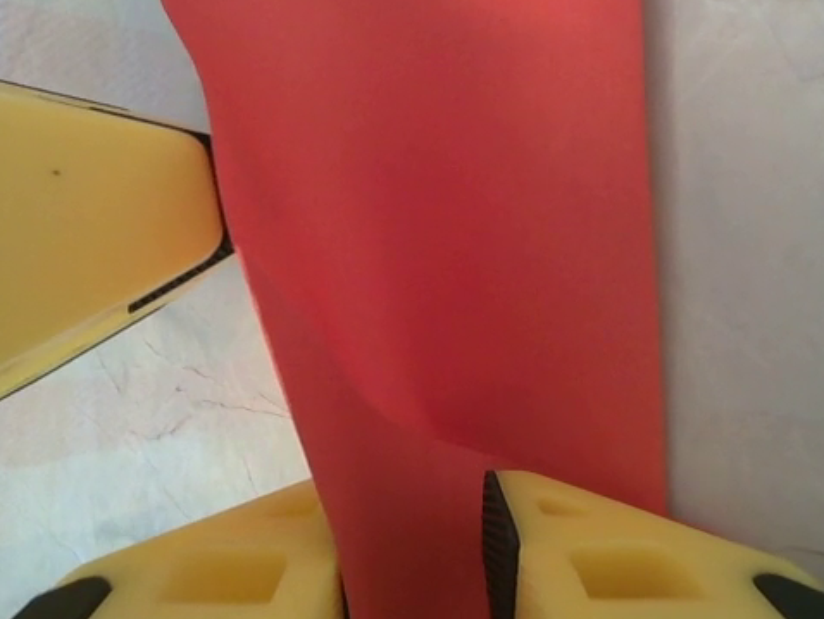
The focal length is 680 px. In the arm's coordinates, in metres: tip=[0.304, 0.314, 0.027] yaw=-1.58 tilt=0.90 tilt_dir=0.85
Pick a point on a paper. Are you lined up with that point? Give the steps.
Paper: pixel (414, 49)
Spot straight below the gripper: (499, 481)
Offset right in the image ≈ -0.007 m
Offset up in the image ≈ 0.067 m
Image right, in the arm's axes = (cos(yaw), sin(yaw)) = (cos(-1.58), sin(-1.58)) = (-0.009, -1.000)
Image up, in the arm's axes = (-sin(yaw), cos(yaw)) = (1.000, -0.009)
Move = offset right * image right + offset up * image up = -0.007 * (-0.009, -1.000) + 0.067 * (1.000, -0.009) = (0.067, 0.006) m
Target = tip + move = (0.304, 0.314) + (0.067, 0.006) = (0.371, 0.320) m
Distance to move = sqrt(0.067^2 + 0.006^2) = 0.067 m
Lined up (within 0.02 m)? 0.067 >= 0.02, so no
